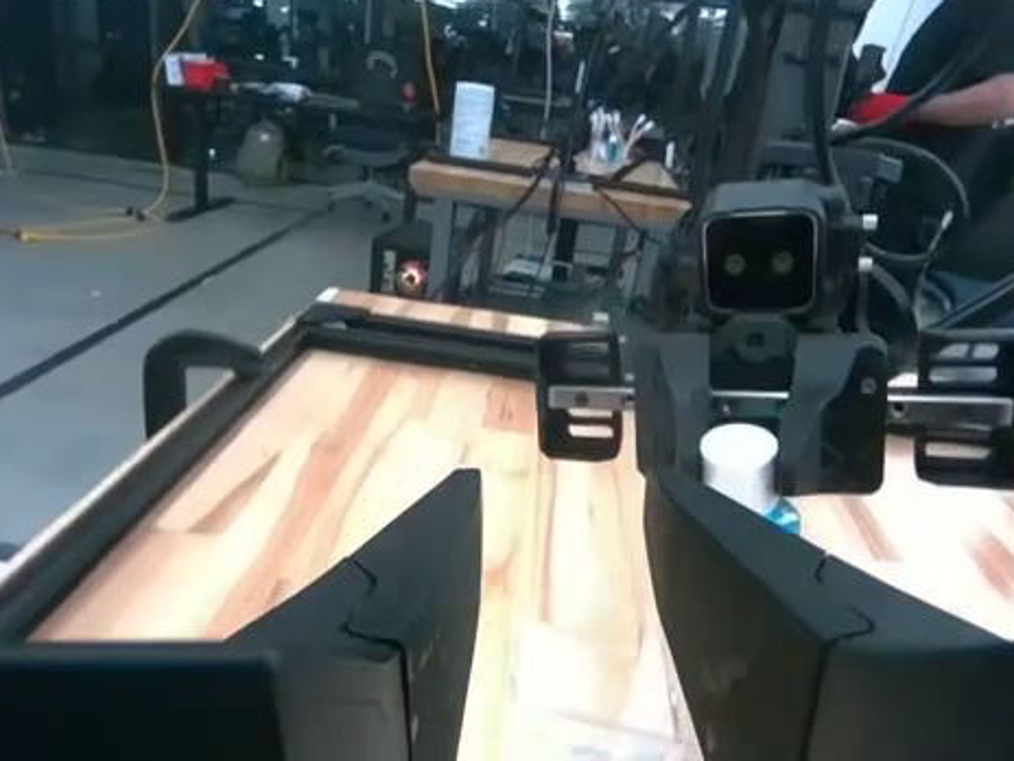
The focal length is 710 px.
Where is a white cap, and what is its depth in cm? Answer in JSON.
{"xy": [737, 445], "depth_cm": 21.4}
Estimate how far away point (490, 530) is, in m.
0.46
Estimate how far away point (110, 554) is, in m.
0.39
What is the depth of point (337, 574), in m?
0.07
